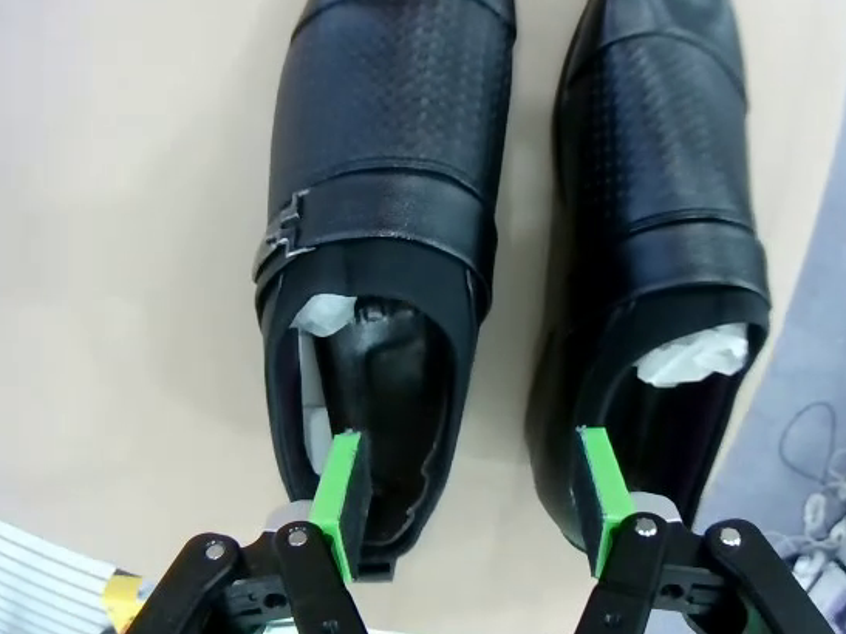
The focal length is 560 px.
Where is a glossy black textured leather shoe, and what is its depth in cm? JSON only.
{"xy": [376, 255], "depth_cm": 14.9}
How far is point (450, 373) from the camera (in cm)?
16.7
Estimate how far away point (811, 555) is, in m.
1.581
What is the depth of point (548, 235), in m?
0.252
